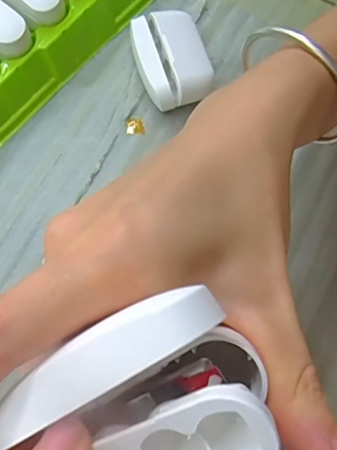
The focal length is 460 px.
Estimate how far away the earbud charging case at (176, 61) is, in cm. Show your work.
Endpoints: (151, 11), (188, 104)
Actual size ≈ 6.4 cm
Size in pixels = √((188 - 151)² + (104 - 11)²) = 100 px
Depth = focal length · actual size / size in pixels = 460 · 6.4 / 100 = 29.4 cm
